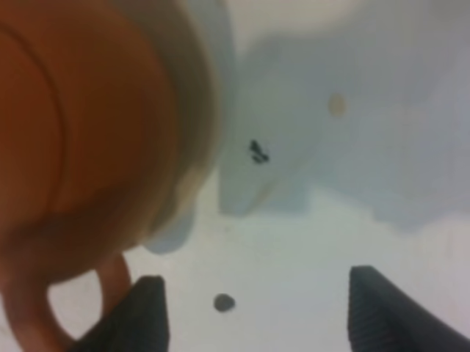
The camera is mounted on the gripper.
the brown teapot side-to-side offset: Left: 0.04 m
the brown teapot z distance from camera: 0.10 m
